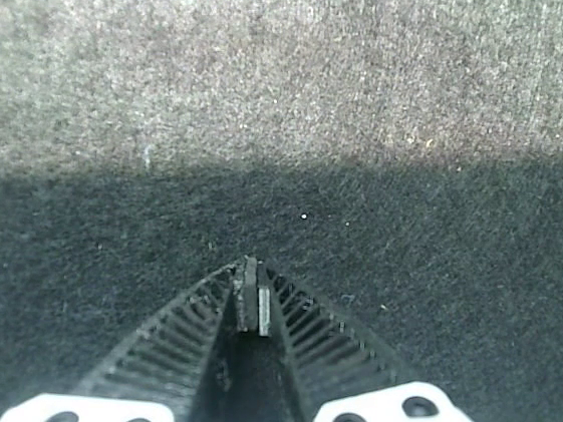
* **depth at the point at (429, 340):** 13.0 centimetres.
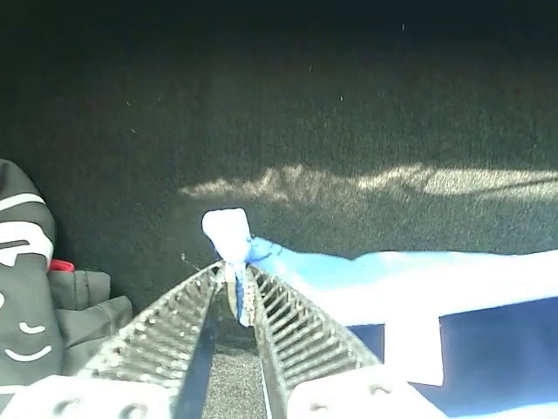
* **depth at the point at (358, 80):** 24.7 centimetres.
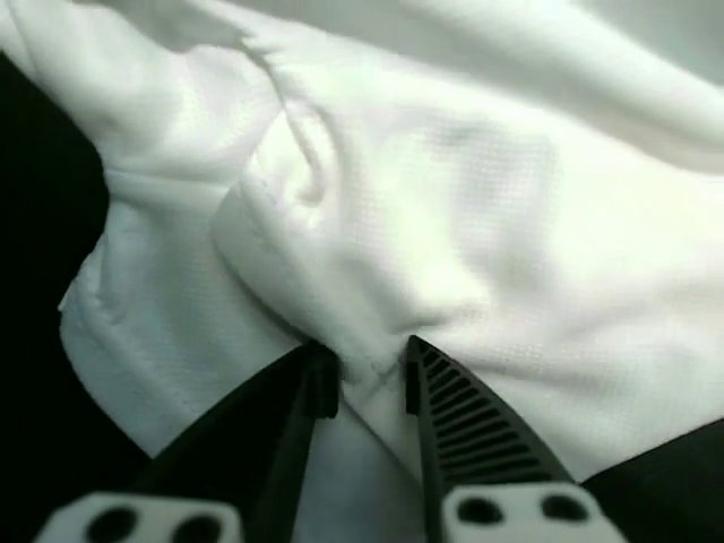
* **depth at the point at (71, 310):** 14.0 centimetres.
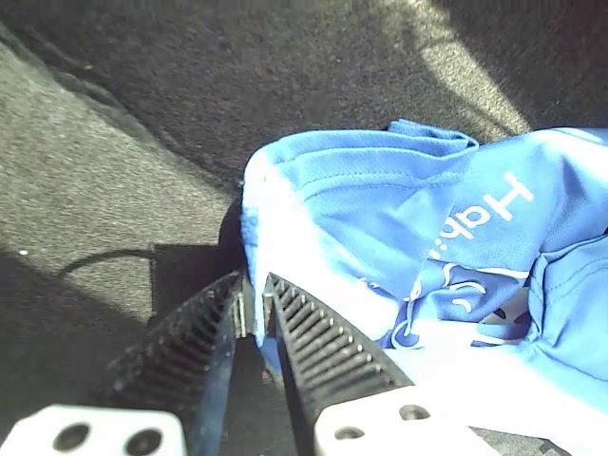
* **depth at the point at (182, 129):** 18.7 centimetres.
